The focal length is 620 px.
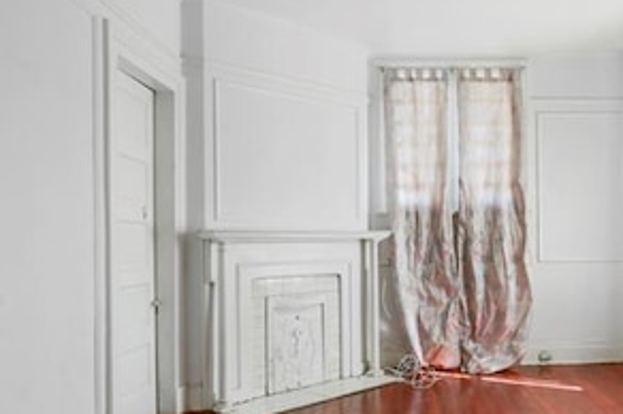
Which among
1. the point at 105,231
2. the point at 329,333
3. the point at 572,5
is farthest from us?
the point at 329,333

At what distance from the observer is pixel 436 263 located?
540 centimetres

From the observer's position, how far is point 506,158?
5438 mm

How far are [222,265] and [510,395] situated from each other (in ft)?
7.61

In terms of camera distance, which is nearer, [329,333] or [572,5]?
[572,5]

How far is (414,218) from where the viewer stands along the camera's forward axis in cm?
547

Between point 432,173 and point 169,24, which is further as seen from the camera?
point 432,173

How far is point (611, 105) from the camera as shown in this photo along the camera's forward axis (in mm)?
5423

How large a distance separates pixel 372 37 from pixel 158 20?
181 cm

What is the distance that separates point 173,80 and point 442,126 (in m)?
2.35

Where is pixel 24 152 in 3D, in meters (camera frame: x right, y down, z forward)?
(-1.10, -0.21, 2.69)

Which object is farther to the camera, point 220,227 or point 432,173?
point 432,173

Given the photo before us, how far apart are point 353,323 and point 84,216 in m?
2.68

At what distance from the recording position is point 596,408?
12.9ft

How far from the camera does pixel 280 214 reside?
4.90 m

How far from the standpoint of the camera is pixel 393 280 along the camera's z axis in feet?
18.1

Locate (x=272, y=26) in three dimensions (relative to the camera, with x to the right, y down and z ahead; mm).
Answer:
(-261, -1365, 4915)

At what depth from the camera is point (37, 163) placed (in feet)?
9.09

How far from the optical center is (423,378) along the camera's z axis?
5.01 meters

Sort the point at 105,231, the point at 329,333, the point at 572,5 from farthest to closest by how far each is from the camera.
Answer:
the point at 329,333 > the point at 572,5 > the point at 105,231

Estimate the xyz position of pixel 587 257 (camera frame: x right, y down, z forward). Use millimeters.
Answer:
(2575, 467, 5388)

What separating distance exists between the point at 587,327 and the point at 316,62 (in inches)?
134

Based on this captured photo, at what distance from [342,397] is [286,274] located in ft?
3.35
